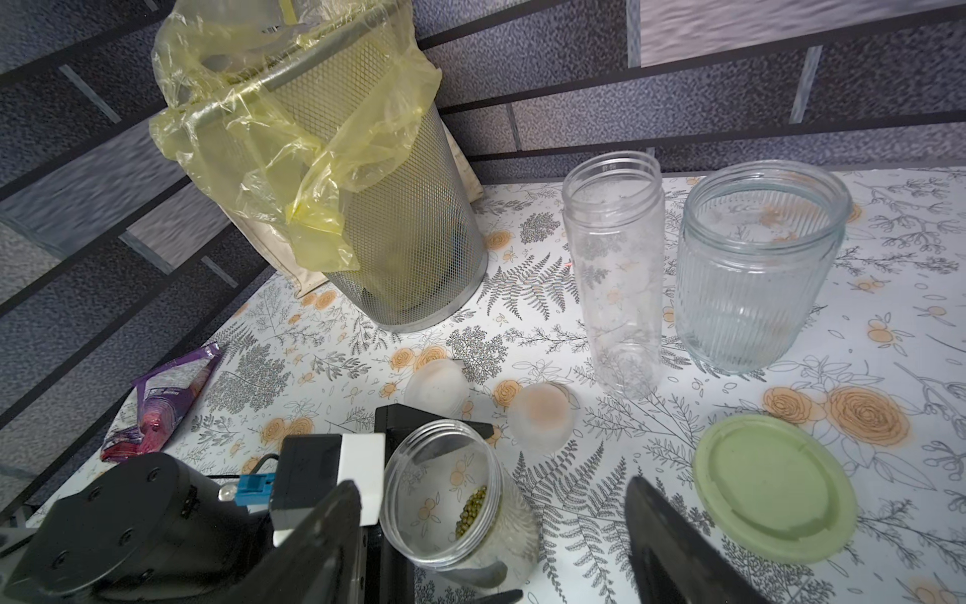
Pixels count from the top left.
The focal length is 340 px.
Sideways direction for the tall narrow jar at pixel x=612, y=187 to reach alignment with the gripper, in image terms: left.
To reach the wider ribbed jar at pixel x=766, y=212, the tall narrow jar at pixel x=612, y=187 would have to move horizontally in the image, toward the right.
